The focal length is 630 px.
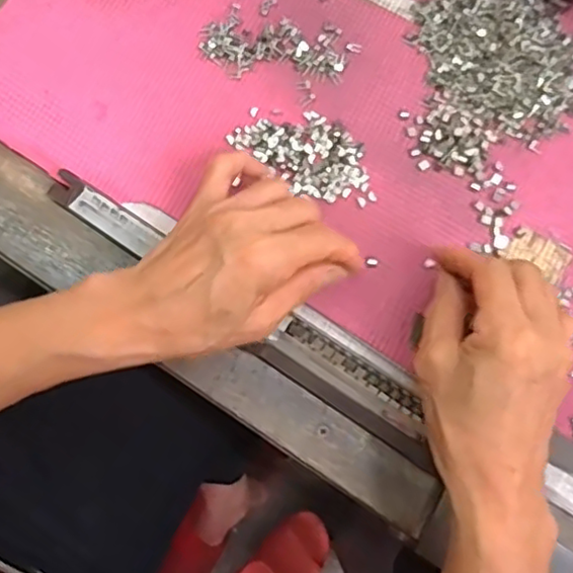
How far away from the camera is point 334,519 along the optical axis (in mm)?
1058

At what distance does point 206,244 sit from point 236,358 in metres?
0.101

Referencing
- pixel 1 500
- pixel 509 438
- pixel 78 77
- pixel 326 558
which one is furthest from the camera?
pixel 326 558

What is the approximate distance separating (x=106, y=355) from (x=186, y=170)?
137 mm

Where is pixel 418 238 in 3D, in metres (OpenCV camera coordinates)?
(0.080, -0.032, 0.417)

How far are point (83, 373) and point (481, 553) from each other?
0.673ft

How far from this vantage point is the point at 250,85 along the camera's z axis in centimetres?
40.9

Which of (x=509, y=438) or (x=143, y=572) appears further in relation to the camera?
(x=143, y=572)

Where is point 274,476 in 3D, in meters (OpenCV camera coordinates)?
(-0.027, 0.292, 1.054)

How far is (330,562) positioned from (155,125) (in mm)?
845

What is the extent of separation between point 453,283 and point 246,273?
0.434 feet

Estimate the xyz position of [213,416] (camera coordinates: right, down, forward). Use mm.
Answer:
(-71, 119, 606)

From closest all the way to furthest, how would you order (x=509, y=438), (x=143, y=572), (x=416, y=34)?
(x=509, y=438), (x=416, y=34), (x=143, y=572)

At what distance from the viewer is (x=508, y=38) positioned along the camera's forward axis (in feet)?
1.428

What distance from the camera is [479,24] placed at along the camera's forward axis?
0.433 m

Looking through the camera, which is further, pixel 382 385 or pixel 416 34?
pixel 416 34

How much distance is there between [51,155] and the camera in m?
0.377

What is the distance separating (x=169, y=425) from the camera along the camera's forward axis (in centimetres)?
59.6

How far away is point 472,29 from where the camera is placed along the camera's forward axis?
433 millimetres

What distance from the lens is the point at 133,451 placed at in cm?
58.2

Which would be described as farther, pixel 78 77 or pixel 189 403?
pixel 189 403

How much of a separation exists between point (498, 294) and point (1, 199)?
0.963 feet

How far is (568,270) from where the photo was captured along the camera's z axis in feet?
1.416
